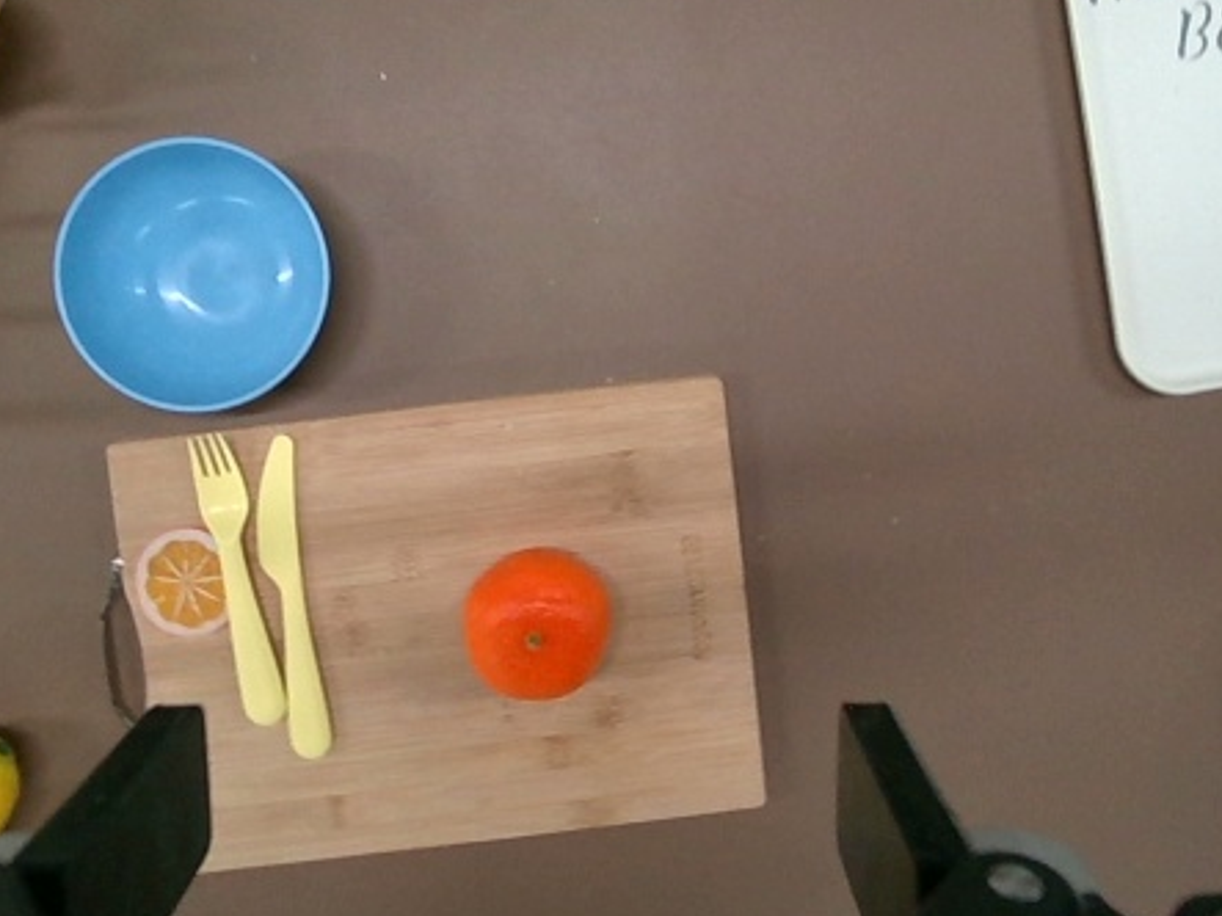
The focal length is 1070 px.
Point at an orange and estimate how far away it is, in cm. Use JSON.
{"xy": [536, 622], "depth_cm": 51.6}
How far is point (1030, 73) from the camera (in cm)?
58.2
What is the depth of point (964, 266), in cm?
58.4
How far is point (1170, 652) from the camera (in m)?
0.594
